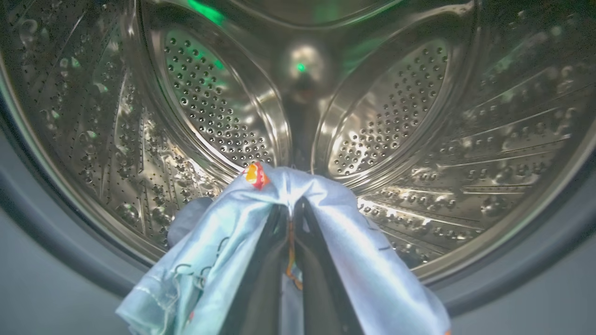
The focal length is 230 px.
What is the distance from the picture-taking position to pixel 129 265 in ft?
0.51

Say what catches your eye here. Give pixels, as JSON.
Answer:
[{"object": "grey rubber ring", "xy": [70, 251]}, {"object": "steel drum", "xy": [396, 117]}]
